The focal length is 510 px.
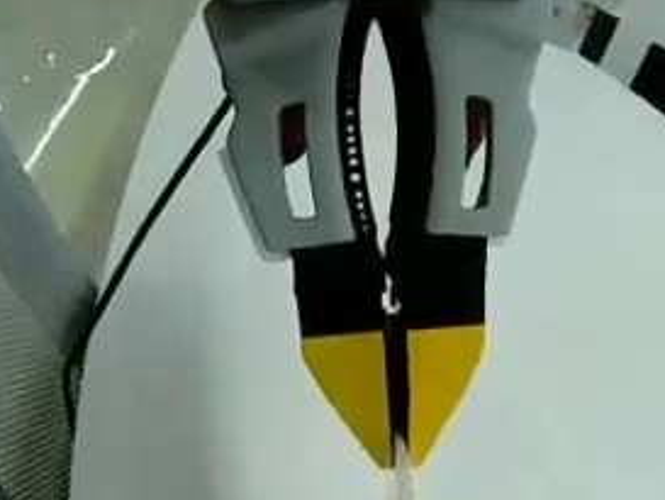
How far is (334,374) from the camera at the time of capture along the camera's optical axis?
0.15 meters

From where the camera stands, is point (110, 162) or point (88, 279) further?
point (110, 162)

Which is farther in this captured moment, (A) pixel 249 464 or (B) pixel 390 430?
(A) pixel 249 464

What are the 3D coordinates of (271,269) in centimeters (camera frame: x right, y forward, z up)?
(-4.1, 34.3, -1.3)

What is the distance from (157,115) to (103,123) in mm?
2075

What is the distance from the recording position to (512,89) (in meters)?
0.12

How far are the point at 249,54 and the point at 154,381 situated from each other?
0.627 ft

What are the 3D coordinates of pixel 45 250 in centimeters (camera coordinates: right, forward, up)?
(-17.3, 27.5, 0.3)

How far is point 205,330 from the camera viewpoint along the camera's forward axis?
290 mm

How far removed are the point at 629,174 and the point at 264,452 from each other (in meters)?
0.69

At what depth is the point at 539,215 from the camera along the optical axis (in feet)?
1.61

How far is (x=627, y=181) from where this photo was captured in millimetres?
652

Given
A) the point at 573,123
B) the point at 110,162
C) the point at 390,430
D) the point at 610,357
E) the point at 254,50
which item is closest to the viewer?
the point at 254,50

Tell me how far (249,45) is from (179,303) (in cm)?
21.2

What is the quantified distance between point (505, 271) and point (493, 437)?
0.17 m

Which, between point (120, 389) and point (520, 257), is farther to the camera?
point (520, 257)

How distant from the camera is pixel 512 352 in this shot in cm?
32.6

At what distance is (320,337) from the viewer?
14.5 centimetres

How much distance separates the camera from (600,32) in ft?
9.21

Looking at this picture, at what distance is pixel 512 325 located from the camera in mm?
349

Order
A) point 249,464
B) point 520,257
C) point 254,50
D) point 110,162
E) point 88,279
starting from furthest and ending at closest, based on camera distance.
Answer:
point 110,162, point 520,257, point 88,279, point 249,464, point 254,50

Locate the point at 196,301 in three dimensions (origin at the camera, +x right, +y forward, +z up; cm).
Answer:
(-8.4, 30.6, -3.0)

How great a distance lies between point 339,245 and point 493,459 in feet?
0.61
